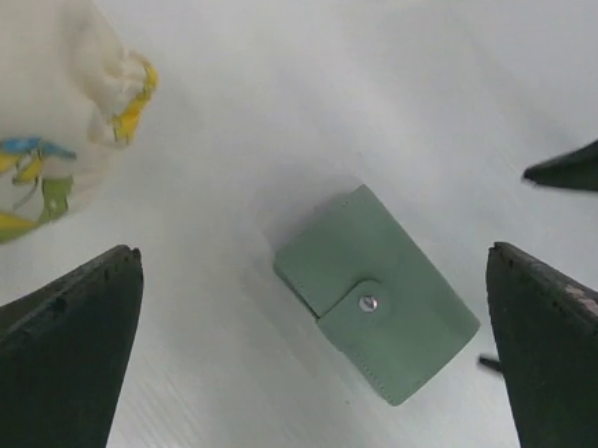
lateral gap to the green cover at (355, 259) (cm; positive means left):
-2.2
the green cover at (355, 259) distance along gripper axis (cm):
9.3
